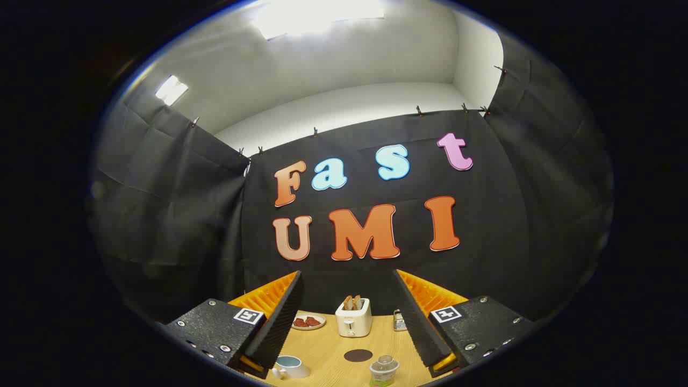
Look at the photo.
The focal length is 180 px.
In this photo, of the spot at pixel column 278, row 110 and the small plate near column 309, row 322, the one closer to the camera is the small plate near column 309, row 322.
As far as I can tell, the white toaster near column 353, row 317 is 19.1 inches from the camera.
In this image, the depth of the spot at pixel column 295, row 267 is roughly 34.3 inches.
Measured from the camera, the farther of the spot at pixel column 245, row 239 and the spot at pixel column 379, row 246 is the spot at pixel column 245, row 239.
In camera coordinates, the spot at pixel column 360, row 243 has a depth of 31.9 inches.
